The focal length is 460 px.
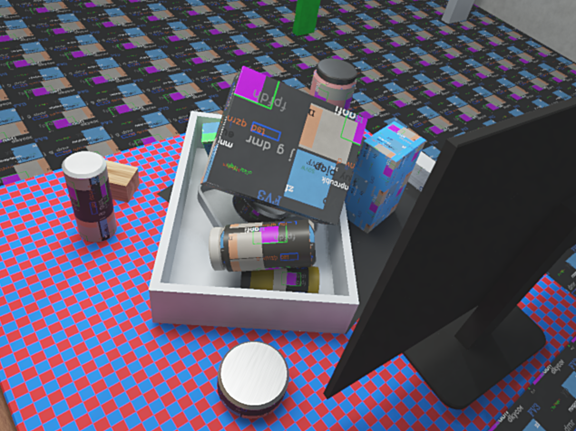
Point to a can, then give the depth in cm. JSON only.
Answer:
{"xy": [90, 196], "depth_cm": 61.5}

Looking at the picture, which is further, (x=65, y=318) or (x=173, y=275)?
(x=173, y=275)

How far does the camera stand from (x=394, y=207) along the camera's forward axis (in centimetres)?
81.5

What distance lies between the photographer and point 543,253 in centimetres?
49.2

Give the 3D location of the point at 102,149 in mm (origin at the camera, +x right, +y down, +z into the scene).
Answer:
(-755, -268, 1890)

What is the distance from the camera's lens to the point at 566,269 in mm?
1811

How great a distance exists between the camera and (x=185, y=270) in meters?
0.670

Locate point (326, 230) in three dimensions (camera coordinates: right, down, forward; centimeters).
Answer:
(6.4, 2.5, 76.6)

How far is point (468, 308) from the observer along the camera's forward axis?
577mm

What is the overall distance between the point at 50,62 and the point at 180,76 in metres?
0.615

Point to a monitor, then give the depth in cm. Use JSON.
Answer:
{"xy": [501, 236], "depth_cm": 42.5}

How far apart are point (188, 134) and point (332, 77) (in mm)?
298

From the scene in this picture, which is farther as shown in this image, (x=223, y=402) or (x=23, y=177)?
(x=23, y=177)

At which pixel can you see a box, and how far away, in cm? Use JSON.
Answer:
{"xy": [381, 175], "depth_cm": 69.6}

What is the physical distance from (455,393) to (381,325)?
0.871 feet

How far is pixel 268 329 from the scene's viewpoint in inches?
24.66

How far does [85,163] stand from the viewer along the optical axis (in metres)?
0.605

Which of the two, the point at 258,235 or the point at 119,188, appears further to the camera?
the point at 119,188

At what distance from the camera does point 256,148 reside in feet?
2.009

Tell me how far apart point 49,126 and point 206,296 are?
170.6cm
